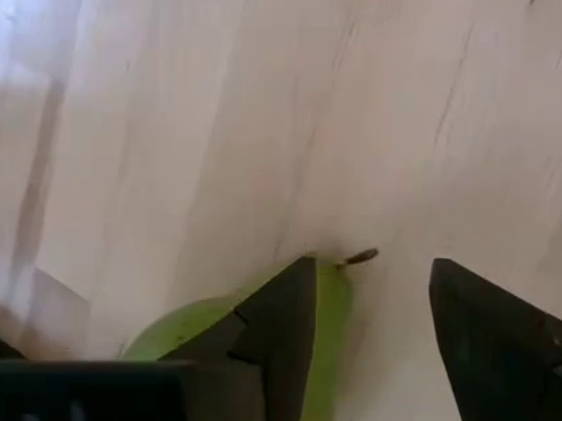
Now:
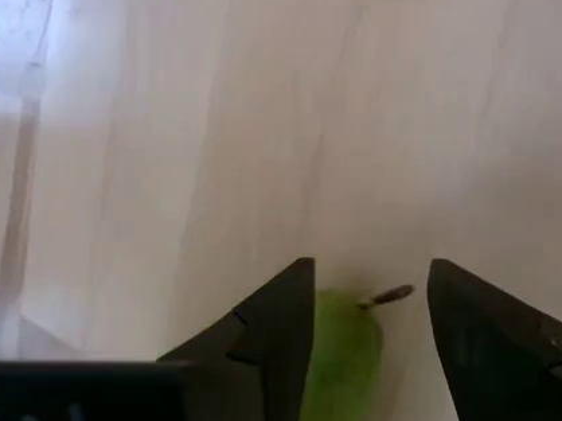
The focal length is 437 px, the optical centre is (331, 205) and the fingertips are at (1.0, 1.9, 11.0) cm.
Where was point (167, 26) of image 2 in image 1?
[186, 27]
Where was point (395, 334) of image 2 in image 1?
[363, 288]
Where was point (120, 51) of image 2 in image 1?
[143, 44]
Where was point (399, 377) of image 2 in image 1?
[365, 322]
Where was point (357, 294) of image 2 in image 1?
[334, 257]
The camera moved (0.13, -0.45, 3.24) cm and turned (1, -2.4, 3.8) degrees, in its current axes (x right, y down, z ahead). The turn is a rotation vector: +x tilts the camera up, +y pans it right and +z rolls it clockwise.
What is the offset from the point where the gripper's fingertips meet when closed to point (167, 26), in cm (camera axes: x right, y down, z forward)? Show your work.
Match in image 1: (186, 27)
Lens distortion: small
Corrected for the turn = (186, 27) rotated by (-1, 2.4, -3.8) degrees = (196, 47)
Parallax in x = 196 - 167 = 29 px
Pixels from centre = 196 - 331 = -135 px
Depth = (focal length * move right - pixels from centre * move ahead) / parallax = (437 * 0.13 - (-135) * 3.24) / 29 = (56.81 - (-437.4)) / 29 = 494.21 / 29 = 17.0 cm
Right of the camera: about -6.5 cm
Down from the camera: about -7.1 cm
From the fingertips = (right, down, depth) - fingertips = (-6.5, -7.1, 17.0) - (1.0, 1.9, 11.0) = (-7.5, -9.0, 6.0) cm
Between the fingers? no
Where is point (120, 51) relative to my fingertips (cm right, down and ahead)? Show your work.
Match in image 1: (143, 44)
Lens distortion: small
Corrected for the turn = (143, 44) rotated by (-1, 2.4, -3.8) degrees = (156, 67)
Parallax in x = 156 - 120 = 36 px
Pixels from centre = 156 - 331 = -175 px
Depth = (focal length * move right - pixels from centre * move ahead) / parallax = (437 * 0.13 - (-175) * 3.24) / 36 = (56.81 - (-567)) / 36 = 623.81 / 36 = 17.3 cm
Right of the camera: about -8.5 cm
Down from the camera: about -6.2 cm
From the fingertips = (right, down, depth) - fingertips = (-8.5, -6.2, 17.3) - (1.0, 1.9, 11.0) = (-9.5, -8.1, 6.3) cm
Between the fingers? no
